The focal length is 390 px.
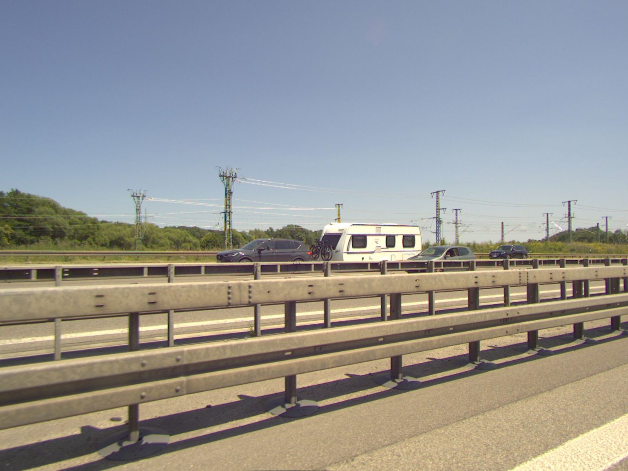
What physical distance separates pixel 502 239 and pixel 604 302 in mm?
55733

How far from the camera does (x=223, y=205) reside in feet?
170

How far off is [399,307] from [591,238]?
85507 mm

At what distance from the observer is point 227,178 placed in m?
51.9

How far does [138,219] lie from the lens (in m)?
68.4

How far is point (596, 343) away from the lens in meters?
5.95

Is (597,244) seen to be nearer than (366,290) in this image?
No

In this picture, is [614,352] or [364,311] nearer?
[614,352]

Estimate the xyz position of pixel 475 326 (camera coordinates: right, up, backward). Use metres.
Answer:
(1.80, -0.98, -4.41)

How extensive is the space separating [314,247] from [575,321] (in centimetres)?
1363

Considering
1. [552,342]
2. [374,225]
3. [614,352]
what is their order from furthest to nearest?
[374,225], [552,342], [614,352]

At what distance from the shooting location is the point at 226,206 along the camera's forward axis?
5171cm

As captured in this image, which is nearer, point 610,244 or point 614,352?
point 614,352

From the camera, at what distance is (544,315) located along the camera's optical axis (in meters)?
5.19

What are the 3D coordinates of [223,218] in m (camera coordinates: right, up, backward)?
(-12.20, 2.16, -51.58)

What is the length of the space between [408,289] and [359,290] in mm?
619

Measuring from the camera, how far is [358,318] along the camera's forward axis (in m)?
7.81

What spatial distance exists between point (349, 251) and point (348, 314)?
1232 centimetres

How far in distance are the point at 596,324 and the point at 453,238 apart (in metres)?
45.1

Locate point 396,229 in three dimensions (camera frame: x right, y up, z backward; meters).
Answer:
(4.61, 0.31, -22.12)

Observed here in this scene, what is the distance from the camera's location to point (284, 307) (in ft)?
11.3

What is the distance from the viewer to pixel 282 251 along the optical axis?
18.2 meters

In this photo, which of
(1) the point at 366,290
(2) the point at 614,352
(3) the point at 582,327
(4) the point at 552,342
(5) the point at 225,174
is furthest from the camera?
(5) the point at 225,174
